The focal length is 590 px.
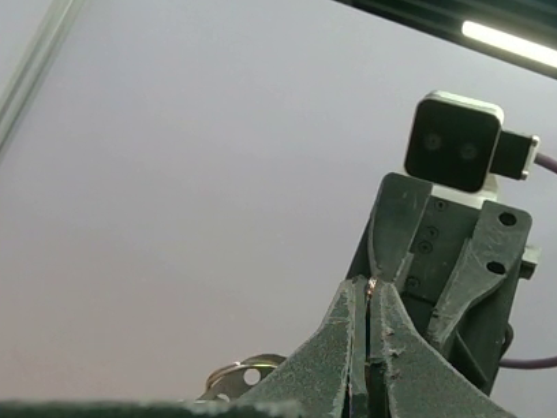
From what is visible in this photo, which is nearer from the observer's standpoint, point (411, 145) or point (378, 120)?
point (411, 145)

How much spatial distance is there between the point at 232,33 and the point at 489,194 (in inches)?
31.72

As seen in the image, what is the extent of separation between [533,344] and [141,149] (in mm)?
686

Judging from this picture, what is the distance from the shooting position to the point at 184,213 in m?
0.966

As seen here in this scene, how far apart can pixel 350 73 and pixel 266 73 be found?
0.450 feet

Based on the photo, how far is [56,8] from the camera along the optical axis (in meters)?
1.077

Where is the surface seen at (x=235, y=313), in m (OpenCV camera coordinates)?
(-0.062, 0.160, 0.919)

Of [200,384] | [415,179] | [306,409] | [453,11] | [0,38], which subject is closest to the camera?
[306,409]

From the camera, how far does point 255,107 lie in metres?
0.983

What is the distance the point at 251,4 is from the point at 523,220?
2.844ft

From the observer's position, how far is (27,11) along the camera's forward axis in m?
1.060

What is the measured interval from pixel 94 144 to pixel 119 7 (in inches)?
9.62

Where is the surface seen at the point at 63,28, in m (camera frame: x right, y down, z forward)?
(-0.356, -0.304, 1.069)

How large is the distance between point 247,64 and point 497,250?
0.822 meters

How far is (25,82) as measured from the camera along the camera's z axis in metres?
1.053

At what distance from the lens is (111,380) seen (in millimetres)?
932

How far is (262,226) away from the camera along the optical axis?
939mm

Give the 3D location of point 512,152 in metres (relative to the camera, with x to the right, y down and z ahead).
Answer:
(0.117, -0.028, 0.281)

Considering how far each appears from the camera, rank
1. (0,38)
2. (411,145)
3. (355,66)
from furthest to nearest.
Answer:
(0,38) > (355,66) > (411,145)

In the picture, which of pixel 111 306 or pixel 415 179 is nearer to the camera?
pixel 415 179

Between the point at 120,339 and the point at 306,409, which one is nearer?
the point at 306,409

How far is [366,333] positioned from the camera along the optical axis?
4.24 inches

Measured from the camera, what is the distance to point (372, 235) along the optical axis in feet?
0.775
